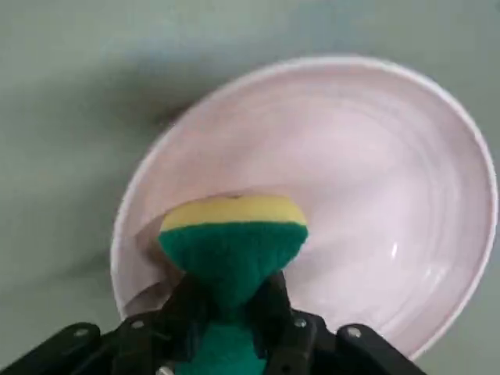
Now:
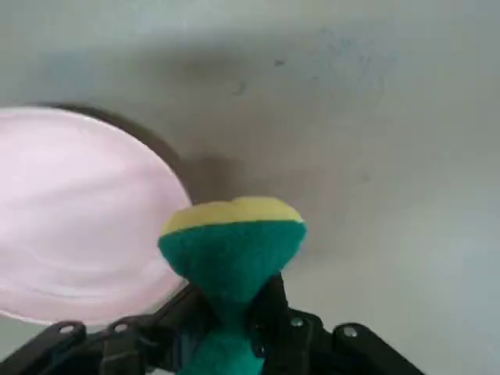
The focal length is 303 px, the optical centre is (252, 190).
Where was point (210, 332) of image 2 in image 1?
moved
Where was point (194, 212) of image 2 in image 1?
moved
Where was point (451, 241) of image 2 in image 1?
out of view
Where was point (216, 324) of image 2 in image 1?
moved
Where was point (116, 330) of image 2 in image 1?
on the gripper
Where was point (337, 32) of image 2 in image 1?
out of view
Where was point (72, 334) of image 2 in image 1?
on the gripper
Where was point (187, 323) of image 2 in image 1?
on the gripper
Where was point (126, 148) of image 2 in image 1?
[396, 122]
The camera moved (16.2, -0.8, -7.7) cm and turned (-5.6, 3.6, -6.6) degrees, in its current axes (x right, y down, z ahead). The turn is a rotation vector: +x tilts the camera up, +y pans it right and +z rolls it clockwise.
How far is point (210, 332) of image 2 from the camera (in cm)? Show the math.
Same point in image 1: it moved, so can't triangulate
Depth by eye ~ 12.7 cm
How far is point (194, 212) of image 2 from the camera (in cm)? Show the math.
Same point in image 1: it moved, so can't triangulate
Depth by eye ~ 13.8 cm
